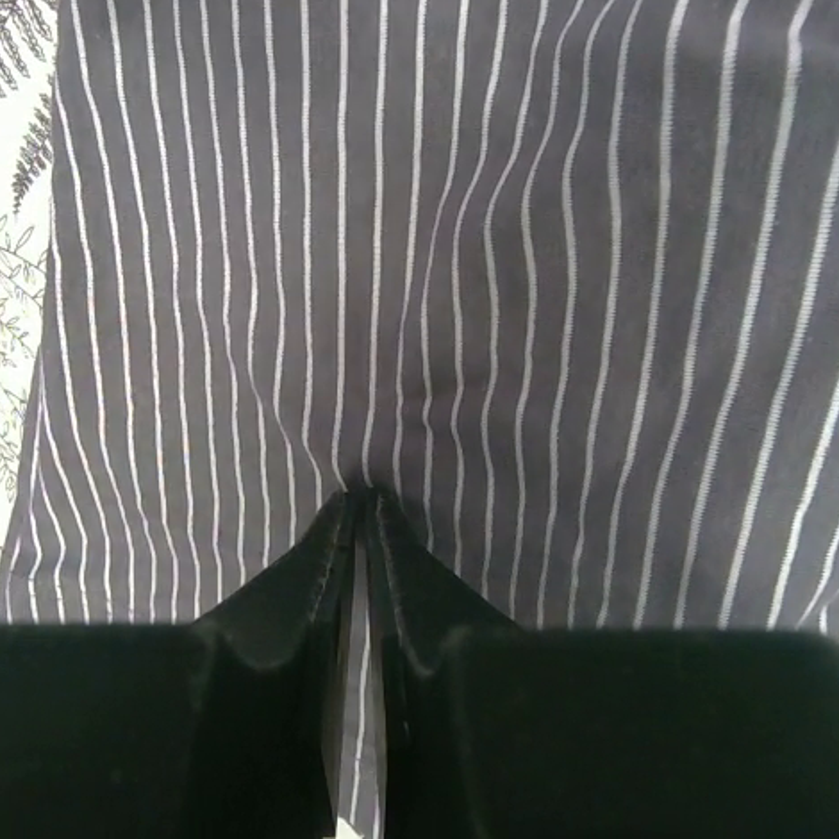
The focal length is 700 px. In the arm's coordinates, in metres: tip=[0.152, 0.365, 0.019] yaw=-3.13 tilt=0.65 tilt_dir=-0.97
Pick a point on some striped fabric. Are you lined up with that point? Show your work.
Striped fabric: pixel (557, 263)
Where the gripper would land, going straight down: (360, 508)
Error right in the image: about 0.035 m
Error up in the image: about 0.053 m
Image right, in the arm's axes = (cos(yaw), sin(yaw)) = (cos(-3.13), sin(-3.13)) = (-1.000, -0.012)
Image up, in the arm's axes = (-sin(yaw), cos(yaw)) = (0.012, -1.000)
Move = error right * image right + error up * image up = 0.035 * (-1.000, -0.012) + 0.053 * (0.012, -1.000) = (-0.034, -0.053) m
Goal = tip + move = (0.152, 0.365) + (-0.034, -0.053) = (0.118, 0.312) m
Distance to move = sqrt((-0.034)^2 + (-0.053)^2) = 0.063 m
Lined up (within 0.02 m)? 0.063 >= 0.02, so no
